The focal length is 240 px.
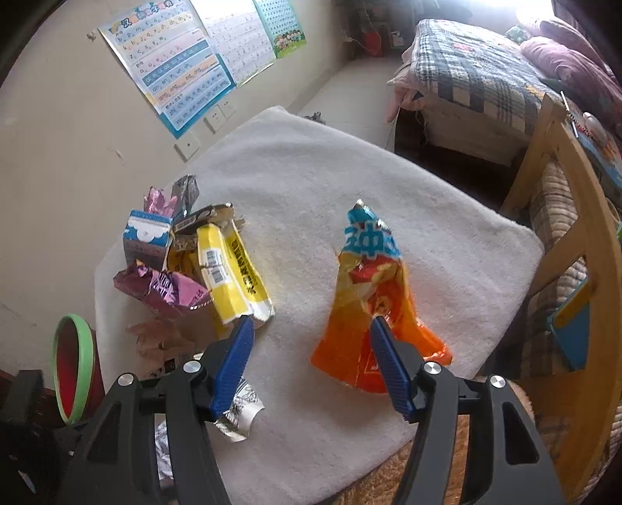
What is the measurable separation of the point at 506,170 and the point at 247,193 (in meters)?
0.52

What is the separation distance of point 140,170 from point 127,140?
116 millimetres

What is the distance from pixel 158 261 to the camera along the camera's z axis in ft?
0.73

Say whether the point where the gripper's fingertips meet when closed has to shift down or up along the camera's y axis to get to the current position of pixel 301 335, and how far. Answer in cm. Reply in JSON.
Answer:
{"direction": "down", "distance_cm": 2.7}

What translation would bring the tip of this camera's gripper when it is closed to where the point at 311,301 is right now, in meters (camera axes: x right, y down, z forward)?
(-0.001, -0.001, 0.082)

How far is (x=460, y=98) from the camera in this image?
266 mm

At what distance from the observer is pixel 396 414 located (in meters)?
0.15

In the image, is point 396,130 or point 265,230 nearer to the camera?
point 265,230

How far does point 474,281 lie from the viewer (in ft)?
0.57

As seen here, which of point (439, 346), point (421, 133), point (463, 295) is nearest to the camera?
point (439, 346)

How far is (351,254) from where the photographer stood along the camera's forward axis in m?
0.17

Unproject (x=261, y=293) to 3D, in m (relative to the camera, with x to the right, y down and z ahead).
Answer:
(-0.045, 0.029, 0.212)

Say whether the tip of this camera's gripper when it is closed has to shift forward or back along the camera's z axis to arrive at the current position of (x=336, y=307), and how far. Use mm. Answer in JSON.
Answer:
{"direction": "forward", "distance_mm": 30}

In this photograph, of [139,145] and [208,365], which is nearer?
[208,365]

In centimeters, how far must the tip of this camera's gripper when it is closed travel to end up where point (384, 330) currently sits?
4.3

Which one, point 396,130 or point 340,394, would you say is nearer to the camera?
point 340,394

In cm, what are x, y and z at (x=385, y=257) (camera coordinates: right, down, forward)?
(4.9, -0.2, 15.5)

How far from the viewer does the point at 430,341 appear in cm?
14.7

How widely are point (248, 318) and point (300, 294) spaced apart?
0.11m

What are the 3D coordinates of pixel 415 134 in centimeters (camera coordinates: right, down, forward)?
(21.0, -25.7, 40.0)

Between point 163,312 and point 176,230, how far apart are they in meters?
0.11

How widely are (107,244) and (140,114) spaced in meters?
0.43

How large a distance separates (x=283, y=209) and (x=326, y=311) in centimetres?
13.2

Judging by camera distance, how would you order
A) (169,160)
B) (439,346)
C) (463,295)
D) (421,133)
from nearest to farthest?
1. (439,346)
2. (463,295)
3. (421,133)
4. (169,160)

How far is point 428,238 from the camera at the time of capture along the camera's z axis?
8.10 inches

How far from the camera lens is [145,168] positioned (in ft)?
1.97

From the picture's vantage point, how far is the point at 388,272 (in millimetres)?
152
